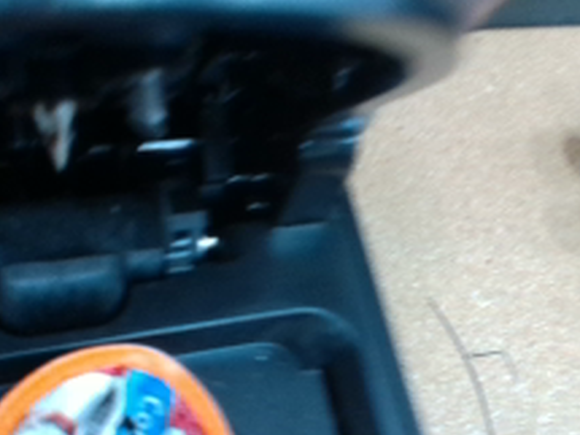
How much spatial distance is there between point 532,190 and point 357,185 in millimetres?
118

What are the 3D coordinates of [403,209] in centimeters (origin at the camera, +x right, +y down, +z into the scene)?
(6.9, -0.5, 50.6)

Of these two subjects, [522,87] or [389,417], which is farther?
[522,87]

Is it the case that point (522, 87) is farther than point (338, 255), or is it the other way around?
point (522, 87)

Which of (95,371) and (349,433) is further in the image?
(349,433)

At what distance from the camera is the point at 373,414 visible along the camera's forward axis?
14.8 centimetres

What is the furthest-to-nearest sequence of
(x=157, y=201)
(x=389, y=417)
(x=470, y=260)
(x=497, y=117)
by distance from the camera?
1. (x=497, y=117)
2. (x=470, y=260)
3. (x=389, y=417)
4. (x=157, y=201)

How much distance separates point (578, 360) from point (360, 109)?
1.304 feet

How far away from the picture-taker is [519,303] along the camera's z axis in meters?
0.493

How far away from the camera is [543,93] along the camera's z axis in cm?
57.9

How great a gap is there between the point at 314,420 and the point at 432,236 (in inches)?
14.10

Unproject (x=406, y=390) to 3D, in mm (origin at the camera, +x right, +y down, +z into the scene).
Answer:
(21, 32, 151)

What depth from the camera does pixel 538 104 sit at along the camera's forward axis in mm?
573

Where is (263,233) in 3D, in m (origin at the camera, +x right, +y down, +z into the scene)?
(-0.005, 0.003, 0.160)

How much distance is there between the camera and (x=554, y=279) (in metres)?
0.507

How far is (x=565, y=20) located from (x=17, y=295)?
55.4cm

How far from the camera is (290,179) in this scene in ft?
0.504

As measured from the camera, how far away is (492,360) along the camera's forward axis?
47.0 cm

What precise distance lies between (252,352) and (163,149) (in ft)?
0.142

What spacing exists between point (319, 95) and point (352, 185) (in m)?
0.372

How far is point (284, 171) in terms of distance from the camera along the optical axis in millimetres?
156

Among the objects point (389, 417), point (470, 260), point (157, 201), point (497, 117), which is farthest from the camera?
point (497, 117)

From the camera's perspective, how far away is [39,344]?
139mm
